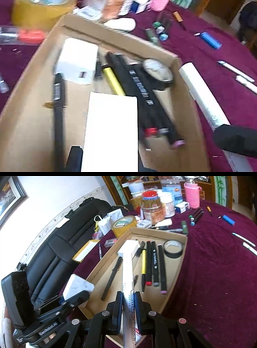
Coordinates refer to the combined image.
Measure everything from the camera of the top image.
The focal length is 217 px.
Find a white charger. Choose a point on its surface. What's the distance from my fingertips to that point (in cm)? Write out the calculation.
Where the fingertips would meet: at (103, 151), depth ≈ 13.1 cm
White charger: at (110, 143), depth ≈ 9.3 cm
Ahead = object depth - fingertip depth = 9.3 - 13.1 = -3.8 cm
Right of the fingertips ≈ 0.3 cm
Down from the fingertips ≈ -1.4 cm
Distance = √(ahead² + right² + down²) = √((-3.8)² + 0.3² + (-1.4)²) = 4.1 cm
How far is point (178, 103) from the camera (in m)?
0.306
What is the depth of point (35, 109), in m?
0.227
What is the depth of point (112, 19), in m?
0.411
